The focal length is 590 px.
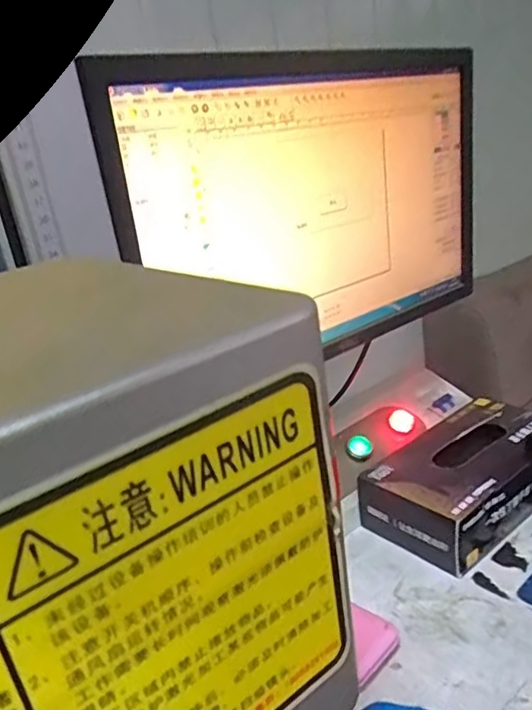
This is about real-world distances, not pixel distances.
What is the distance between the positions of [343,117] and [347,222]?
0.292 feet

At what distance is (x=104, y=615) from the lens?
0.272ft

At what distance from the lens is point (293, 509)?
0.104 meters

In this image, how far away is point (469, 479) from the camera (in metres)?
0.564

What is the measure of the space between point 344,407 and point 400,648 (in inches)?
11.35

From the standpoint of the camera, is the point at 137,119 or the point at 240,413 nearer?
the point at 240,413

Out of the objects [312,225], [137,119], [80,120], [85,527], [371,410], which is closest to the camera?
[85,527]

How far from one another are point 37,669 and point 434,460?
0.566 metres

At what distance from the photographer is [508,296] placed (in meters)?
1.062

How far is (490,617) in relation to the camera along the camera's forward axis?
0.494 metres

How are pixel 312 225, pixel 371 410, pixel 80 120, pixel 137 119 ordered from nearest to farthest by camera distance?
1. pixel 80 120
2. pixel 137 119
3. pixel 312 225
4. pixel 371 410

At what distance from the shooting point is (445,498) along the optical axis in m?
0.548

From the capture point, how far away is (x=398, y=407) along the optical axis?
2.394ft

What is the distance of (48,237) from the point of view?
1.105 feet

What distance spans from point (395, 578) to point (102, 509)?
1.731ft

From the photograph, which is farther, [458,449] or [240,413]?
[458,449]

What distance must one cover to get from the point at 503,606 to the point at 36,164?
0.496 meters

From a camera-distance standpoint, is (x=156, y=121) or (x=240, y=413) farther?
(x=156, y=121)

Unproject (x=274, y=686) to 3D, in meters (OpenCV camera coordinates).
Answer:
(0.002, 0.064, 0.111)

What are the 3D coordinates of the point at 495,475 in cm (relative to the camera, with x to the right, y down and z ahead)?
(22.7, 12.0, 58.3)

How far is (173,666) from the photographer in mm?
94

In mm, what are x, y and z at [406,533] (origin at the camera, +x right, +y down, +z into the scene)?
(138, 175, 573)
